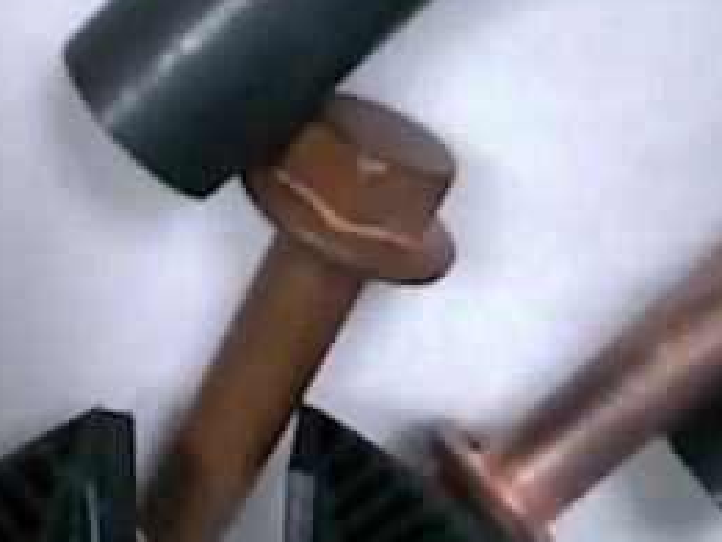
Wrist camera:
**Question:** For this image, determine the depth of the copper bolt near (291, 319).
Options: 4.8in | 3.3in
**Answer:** 4.8in

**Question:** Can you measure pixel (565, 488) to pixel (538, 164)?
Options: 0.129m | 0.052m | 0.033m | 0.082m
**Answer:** 0.033m

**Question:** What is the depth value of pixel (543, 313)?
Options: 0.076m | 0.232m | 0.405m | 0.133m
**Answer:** 0.133m

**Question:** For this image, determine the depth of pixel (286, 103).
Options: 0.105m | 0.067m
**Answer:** 0.105m

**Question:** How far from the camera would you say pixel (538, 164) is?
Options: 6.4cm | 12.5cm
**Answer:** 12.5cm

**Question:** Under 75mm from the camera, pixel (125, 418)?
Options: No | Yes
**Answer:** No

